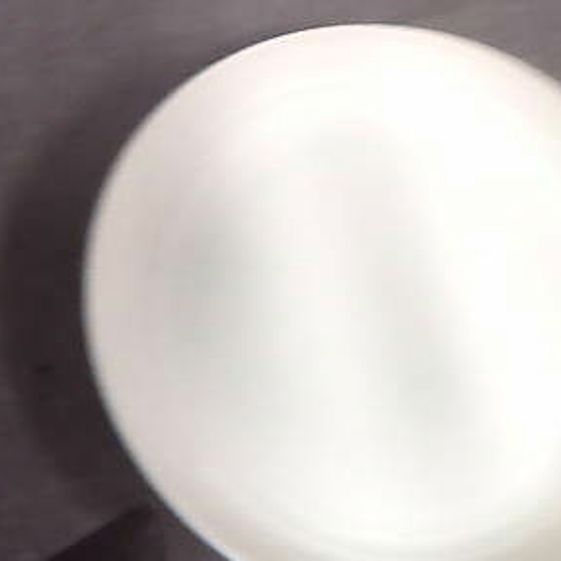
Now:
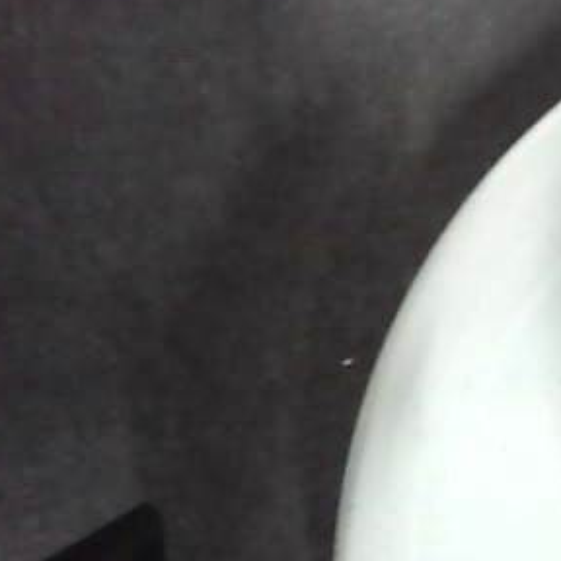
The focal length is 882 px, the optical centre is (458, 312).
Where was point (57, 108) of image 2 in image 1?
out of view
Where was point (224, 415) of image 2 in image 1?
[39, 272]
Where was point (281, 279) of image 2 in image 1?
[68, 202]
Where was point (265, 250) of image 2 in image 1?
[59, 188]
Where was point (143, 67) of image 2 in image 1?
out of view
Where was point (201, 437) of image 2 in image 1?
[26, 284]
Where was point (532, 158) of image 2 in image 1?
[186, 111]
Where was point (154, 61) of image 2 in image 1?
out of view
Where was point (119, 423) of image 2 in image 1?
out of view
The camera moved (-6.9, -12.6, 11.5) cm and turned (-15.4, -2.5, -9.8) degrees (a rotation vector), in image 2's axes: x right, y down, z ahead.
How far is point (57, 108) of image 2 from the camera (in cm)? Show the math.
Match in image 1: out of view, so can't triangulate
Depth ~ 14.8 cm
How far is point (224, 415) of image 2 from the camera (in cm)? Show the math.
Match in image 1: (39, 272)
Lens distortion: small
Corrected for the turn = (39, 272) rotated by (15.4, 2.5, 9.8) degrees = (96, -43)
Disparity in y = -43 - 415 = -458 px
Pixels from centre = -43 - 312 = -355 px
Depth = (focal length * move down - pixels from centre * move ahead) / disparity = (882 * (-12.6) - (-355) * 11.5) / (-458) = (-11113.2 - (-4082.5)) / (-458) = -7030.7 / (-458) = 15.4 cm
